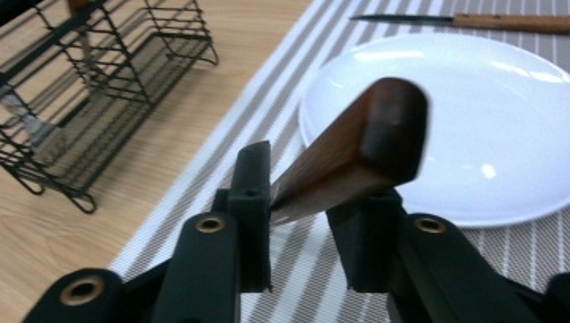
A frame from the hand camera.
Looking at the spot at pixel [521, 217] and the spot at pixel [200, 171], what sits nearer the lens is the spot at pixel [521, 217].
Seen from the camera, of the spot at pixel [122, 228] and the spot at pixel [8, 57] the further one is the spot at pixel [8, 57].
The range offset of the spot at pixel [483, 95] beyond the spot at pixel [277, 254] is 6.1 centimeters.
